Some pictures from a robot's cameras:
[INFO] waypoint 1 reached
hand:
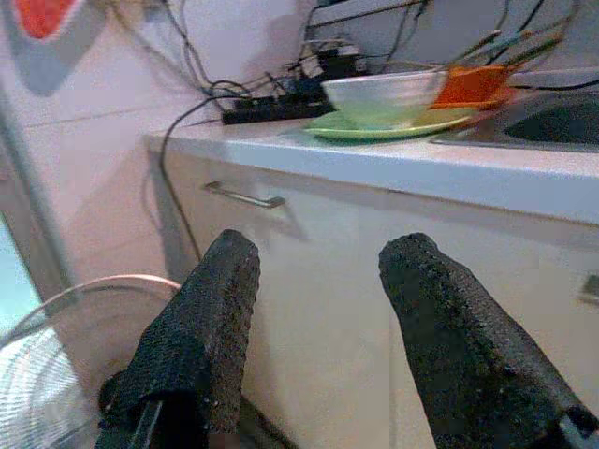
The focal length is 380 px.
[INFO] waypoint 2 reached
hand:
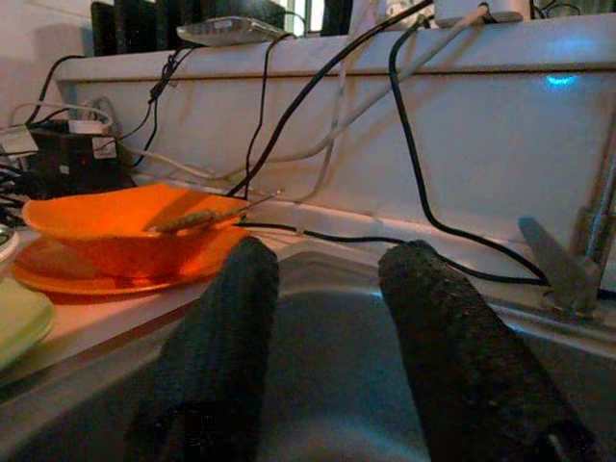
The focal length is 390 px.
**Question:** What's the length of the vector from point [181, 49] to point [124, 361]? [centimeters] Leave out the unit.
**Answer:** 43.8

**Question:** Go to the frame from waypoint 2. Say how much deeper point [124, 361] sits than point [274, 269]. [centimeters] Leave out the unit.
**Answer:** 14.8

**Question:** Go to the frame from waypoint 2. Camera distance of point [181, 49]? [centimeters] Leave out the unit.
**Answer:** 52.8

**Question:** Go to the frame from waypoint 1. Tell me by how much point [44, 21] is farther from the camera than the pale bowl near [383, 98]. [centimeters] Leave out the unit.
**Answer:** 16.9

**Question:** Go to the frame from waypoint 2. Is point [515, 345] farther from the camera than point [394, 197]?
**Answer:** no

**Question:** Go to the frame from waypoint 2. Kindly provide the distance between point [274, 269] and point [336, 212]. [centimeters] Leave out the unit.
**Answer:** 37.3

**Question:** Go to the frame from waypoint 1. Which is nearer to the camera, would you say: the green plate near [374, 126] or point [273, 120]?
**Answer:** green plate near [374, 126]

